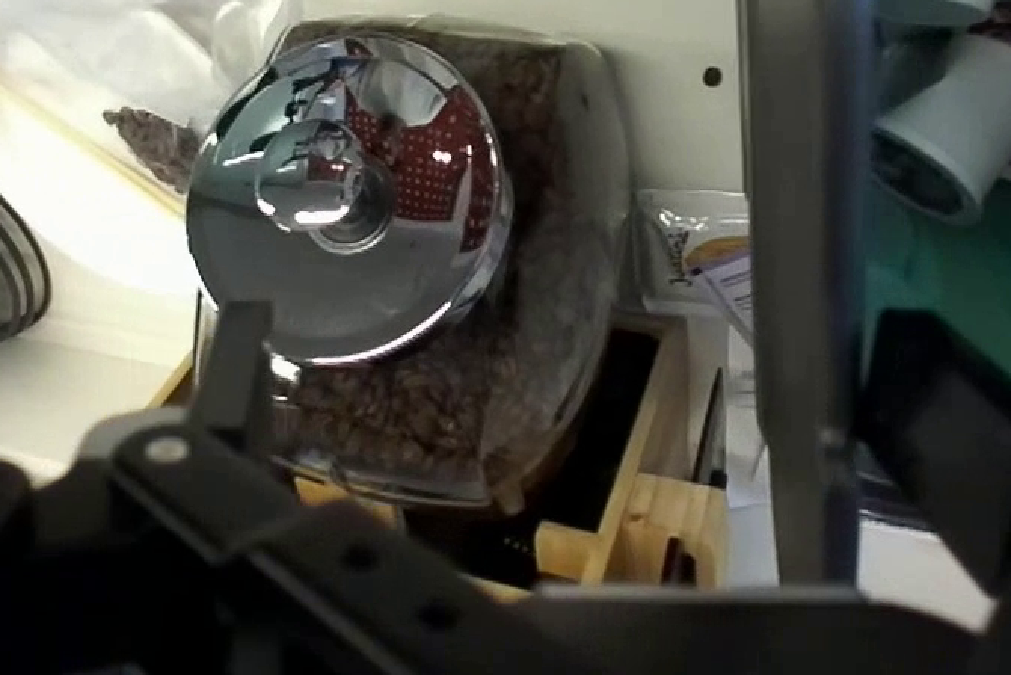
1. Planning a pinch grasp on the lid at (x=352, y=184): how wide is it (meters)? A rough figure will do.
About 0.12 meters
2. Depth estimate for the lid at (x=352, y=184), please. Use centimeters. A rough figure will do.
About 40 centimeters
